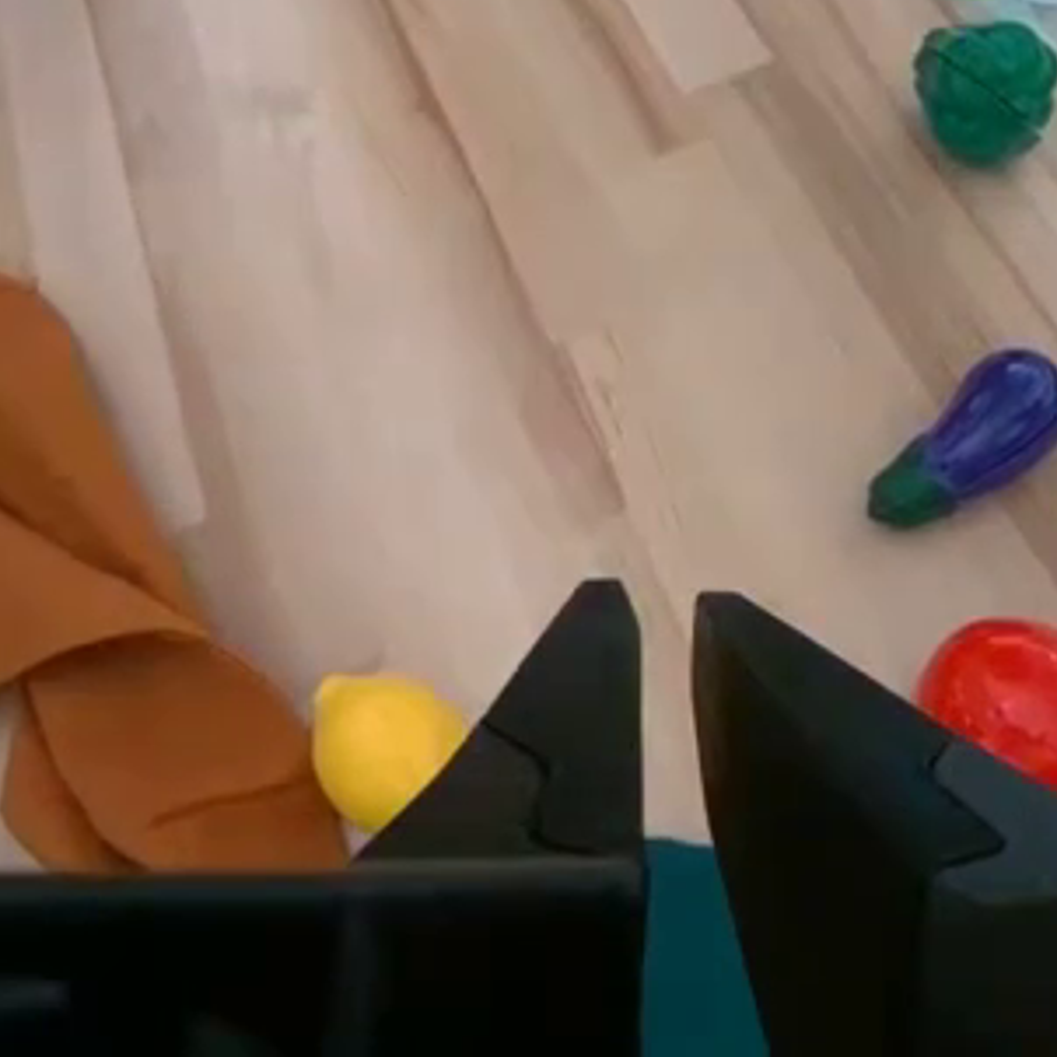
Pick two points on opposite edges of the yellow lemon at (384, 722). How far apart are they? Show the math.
Actual span ≈ 3.9 cm
Opposite edges: (322, 785), (421, 686)
Span in the image = sqrt((421 - 322)^2 + (785 - 686)^2) = 140 px
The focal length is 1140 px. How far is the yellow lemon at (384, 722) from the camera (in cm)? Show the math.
Distance from the camera = focal length * actual span / span in the image = 1140 * 3.9 / 140 = 31.8 cm
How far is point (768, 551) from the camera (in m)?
0.37
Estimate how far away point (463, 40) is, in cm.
50.7
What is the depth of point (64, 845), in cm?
33.5
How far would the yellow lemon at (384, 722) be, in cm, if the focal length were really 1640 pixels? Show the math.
Distance from the camera = focal length * actual span / span in the image = 1640 * 3.9 / 140 = 45.7 cm
